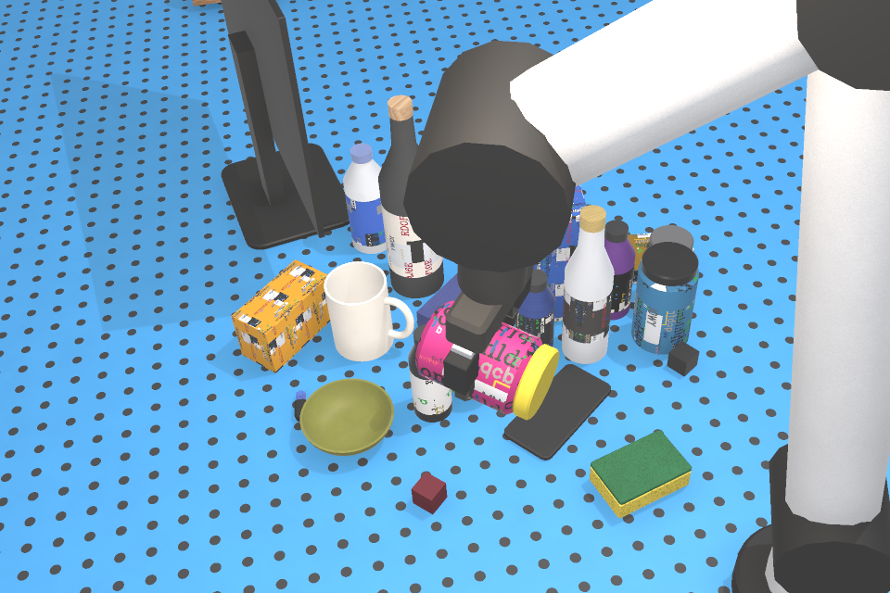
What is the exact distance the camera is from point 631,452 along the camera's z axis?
1.179 m

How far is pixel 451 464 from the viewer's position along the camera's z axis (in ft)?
4.006

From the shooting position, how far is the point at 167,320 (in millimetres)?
1420

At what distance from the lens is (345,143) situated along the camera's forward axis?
1692 mm

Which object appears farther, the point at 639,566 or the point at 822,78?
the point at 639,566

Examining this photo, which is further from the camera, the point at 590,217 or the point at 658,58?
the point at 590,217

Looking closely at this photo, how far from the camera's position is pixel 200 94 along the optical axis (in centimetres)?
181.7

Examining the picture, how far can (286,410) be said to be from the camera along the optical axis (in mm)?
1293

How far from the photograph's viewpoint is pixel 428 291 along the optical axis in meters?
1.420

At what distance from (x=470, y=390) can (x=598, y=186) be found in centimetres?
78.4

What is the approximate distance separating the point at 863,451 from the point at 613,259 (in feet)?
1.688

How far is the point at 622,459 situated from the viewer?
1173 millimetres

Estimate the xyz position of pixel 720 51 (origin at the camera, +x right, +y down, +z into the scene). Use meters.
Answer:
(0.161, -0.143, 0.592)

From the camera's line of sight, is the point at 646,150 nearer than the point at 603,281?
Yes

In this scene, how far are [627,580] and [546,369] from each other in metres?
0.356

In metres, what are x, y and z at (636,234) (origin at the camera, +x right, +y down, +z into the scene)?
(0.273, -0.088, 1.453)

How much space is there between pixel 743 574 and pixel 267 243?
0.817 metres
